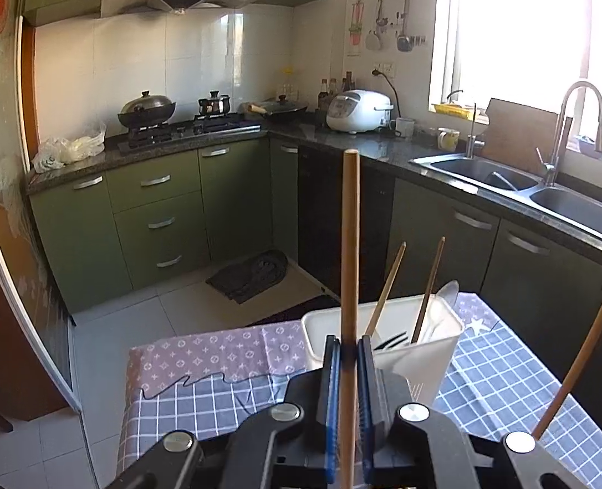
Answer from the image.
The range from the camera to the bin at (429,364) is 28 cm.
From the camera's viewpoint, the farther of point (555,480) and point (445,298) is point (445,298).
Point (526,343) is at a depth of 80 cm.
